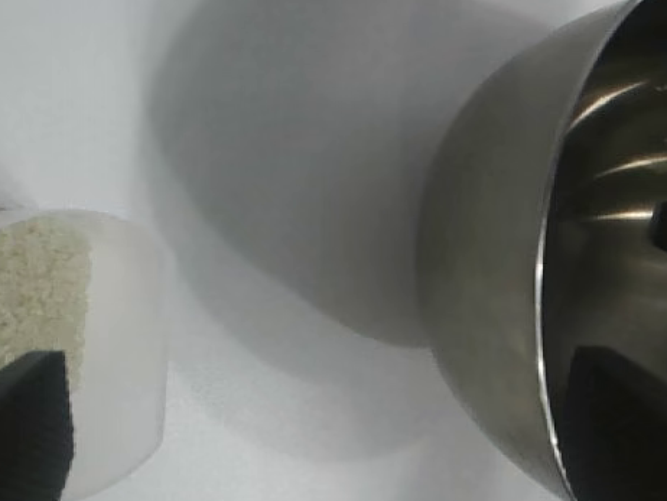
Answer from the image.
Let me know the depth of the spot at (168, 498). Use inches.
Close to 12in.
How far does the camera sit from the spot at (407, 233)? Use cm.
36cm, roughly.
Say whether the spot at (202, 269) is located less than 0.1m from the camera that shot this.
No.
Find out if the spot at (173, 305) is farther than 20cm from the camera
Yes.
